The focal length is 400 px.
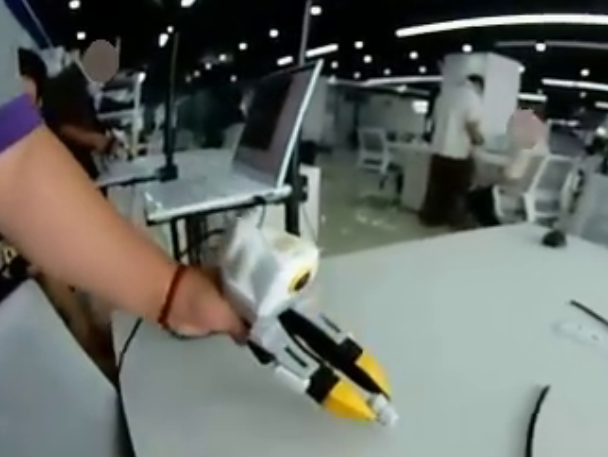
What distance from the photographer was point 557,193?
2679 mm

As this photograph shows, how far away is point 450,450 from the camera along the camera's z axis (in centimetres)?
30.7

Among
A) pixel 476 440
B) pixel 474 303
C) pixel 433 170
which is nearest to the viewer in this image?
pixel 476 440

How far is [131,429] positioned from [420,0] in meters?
5.200

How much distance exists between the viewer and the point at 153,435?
349mm

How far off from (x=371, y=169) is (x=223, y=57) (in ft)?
8.701

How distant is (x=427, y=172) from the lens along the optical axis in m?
3.900

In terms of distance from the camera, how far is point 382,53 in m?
5.454

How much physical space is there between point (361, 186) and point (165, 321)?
16.054ft

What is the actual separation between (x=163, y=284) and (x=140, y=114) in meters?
4.708

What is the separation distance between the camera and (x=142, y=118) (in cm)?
450.6

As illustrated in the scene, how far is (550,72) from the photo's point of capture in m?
4.684

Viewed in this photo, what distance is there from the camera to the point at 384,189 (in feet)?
16.098

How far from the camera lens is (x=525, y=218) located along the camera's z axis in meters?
2.676

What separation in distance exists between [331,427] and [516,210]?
286.9cm

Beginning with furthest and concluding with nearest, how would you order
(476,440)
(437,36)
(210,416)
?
(437,36), (210,416), (476,440)

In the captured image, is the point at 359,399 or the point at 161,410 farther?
the point at 161,410

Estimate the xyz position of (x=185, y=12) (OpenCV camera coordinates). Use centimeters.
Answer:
(-169.6, -266.8, 440.6)

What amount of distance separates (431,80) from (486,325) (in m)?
5.264

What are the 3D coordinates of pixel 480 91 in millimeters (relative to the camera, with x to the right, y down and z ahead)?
(1612, -1385, 3480)

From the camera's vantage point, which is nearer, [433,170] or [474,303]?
[474,303]

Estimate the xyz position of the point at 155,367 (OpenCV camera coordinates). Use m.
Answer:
(-0.197, 0.161, 0.463)

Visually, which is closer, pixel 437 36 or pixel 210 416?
pixel 210 416
